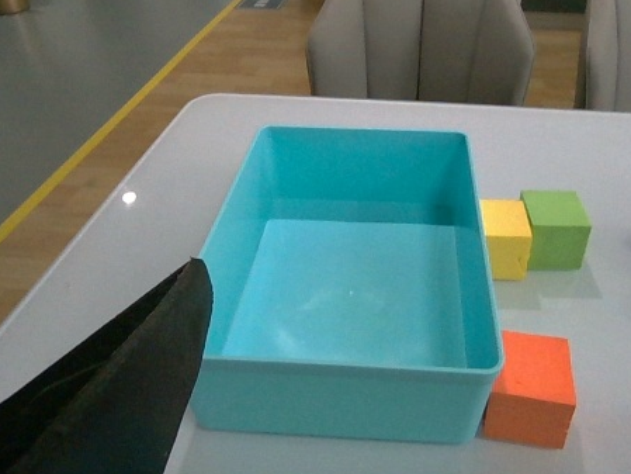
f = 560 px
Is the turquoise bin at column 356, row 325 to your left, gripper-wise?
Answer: yes
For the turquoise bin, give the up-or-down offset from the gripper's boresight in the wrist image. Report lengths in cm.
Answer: 32.3cm down
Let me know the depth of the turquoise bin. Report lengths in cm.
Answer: 52.4cm
